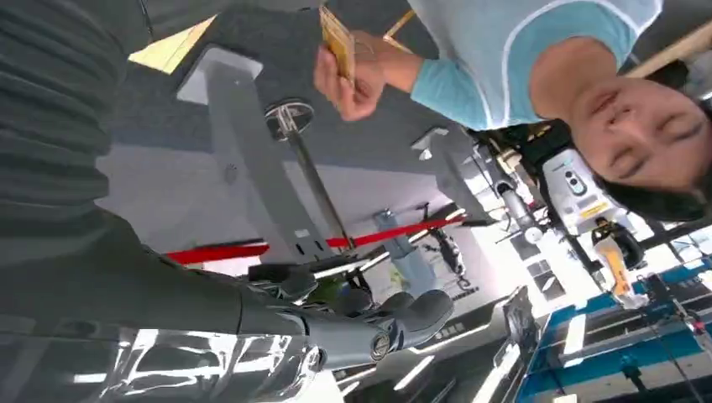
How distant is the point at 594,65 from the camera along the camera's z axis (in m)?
0.584

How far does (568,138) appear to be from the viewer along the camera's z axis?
1685mm

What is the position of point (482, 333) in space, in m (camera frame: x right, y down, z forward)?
(2.298, 2.367, 6.609)

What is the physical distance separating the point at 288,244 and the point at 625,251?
4.861 feet

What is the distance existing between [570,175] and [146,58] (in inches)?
68.19

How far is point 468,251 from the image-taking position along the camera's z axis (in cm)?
695.6

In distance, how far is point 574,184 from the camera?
1.663 meters

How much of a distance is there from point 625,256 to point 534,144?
2.101 ft

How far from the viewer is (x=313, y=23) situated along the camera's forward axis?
155.8cm

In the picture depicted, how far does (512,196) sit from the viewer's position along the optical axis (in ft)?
5.990

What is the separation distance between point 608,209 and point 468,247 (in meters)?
5.513

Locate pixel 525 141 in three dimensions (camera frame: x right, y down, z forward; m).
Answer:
(0.833, -0.311, 1.788)

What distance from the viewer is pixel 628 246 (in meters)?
1.610

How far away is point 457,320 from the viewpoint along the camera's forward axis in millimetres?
6874

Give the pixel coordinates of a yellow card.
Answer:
(338, 38)
